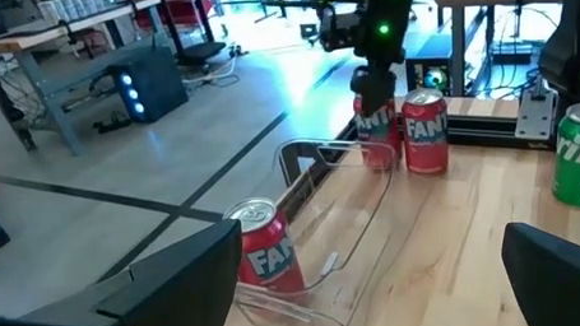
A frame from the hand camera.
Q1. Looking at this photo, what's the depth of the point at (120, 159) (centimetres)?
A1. Looks like 302.5cm.

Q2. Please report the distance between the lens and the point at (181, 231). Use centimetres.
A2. 212.7cm or so.

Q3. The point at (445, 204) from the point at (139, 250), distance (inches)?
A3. The distance is about 71.3in.

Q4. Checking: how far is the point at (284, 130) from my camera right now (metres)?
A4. Looks like 2.856m.

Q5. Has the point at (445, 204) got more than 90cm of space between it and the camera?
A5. no

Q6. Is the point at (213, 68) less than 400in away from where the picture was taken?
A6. yes

